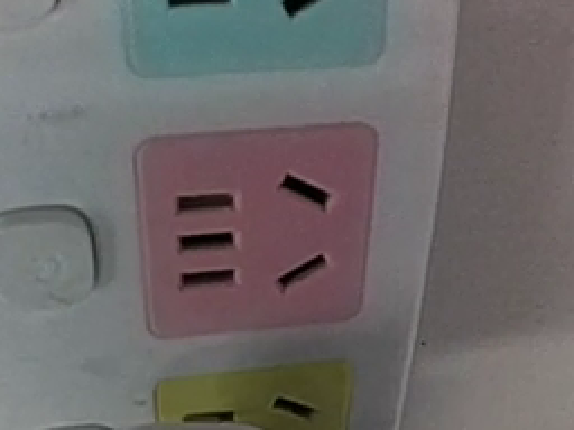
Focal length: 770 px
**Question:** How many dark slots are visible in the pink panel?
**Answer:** There are five dark slots in the pink panel.

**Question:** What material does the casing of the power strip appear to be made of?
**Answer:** Hard plastic

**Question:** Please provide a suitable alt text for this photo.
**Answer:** A close-up view of a white power strip with coloured socket panels.

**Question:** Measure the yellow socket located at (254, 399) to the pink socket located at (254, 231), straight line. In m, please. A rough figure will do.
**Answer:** 0.03 metres

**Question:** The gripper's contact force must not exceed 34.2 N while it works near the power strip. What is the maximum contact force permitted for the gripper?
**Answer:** The maximum permitted contact force is 34.2 N.

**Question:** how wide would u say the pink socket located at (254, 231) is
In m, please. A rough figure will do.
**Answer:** 0.03 metres

